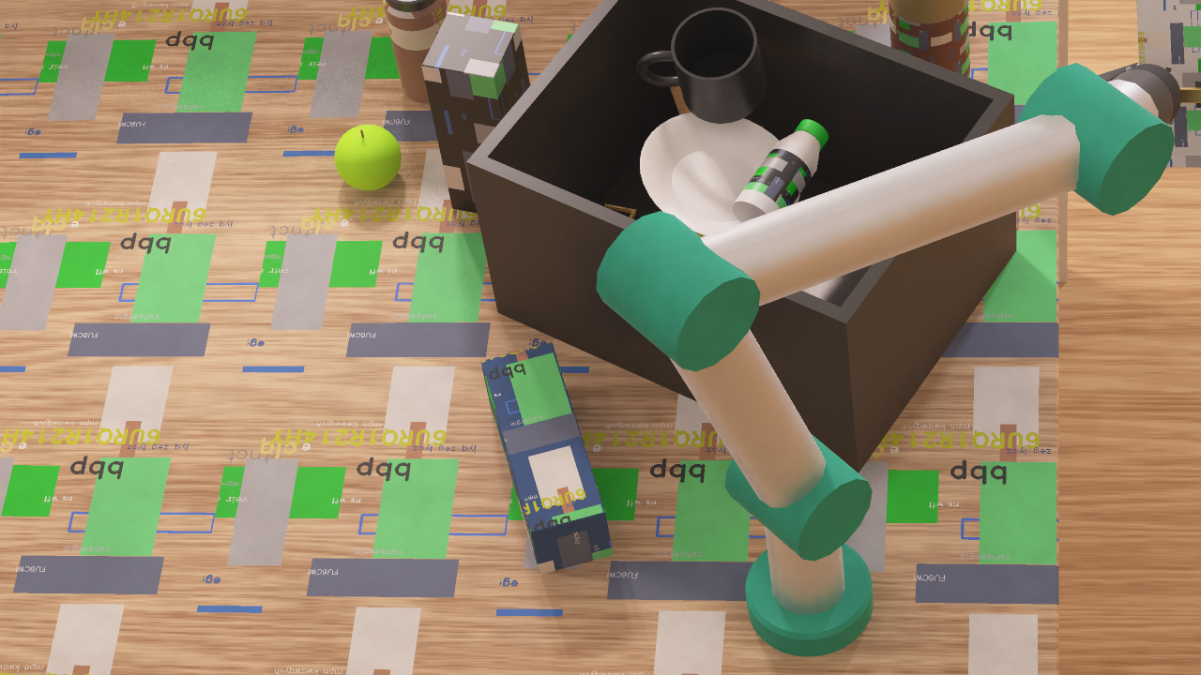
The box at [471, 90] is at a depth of 3.16 m.
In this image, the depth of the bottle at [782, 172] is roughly 3.06 m.
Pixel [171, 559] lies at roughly 3.09 m from the camera.
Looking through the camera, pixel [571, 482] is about 3.01 m away.
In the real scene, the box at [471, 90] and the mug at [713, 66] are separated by 0.23 m, point to point.
